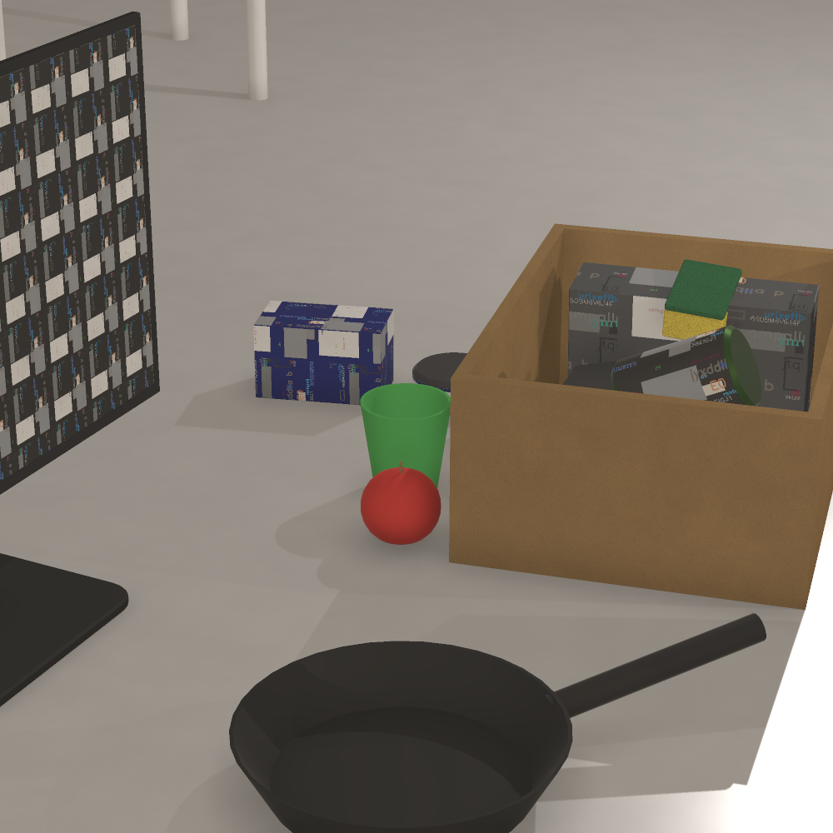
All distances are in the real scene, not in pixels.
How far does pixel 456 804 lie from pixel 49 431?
484 millimetres

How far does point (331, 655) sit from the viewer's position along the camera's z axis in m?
1.585

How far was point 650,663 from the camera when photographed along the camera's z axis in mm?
1547

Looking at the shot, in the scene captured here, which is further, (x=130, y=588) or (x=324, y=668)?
(x=130, y=588)

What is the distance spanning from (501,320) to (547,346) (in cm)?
21.4

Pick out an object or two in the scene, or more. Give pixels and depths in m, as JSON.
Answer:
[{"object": "sponge", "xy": [699, 299], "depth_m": 1.947}, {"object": "cup", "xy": [406, 427], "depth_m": 1.872}]

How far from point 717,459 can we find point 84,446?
63.8 cm

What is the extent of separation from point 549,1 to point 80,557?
2103 millimetres

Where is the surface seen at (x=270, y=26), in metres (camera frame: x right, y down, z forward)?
(-0.241, -0.643, 3.510)

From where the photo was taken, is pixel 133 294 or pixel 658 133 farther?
pixel 658 133

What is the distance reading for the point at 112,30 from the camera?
1.703 m

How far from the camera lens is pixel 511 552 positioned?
178.8 centimetres

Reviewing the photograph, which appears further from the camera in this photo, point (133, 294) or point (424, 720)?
point (133, 294)

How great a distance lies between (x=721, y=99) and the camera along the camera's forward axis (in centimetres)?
311.4

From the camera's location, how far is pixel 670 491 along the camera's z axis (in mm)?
1726

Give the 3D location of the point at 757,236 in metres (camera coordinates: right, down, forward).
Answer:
(0.410, -0.216, 2.565)

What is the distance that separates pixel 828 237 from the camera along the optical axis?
100.91 inches

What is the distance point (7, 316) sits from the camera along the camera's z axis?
164.8 centimetres
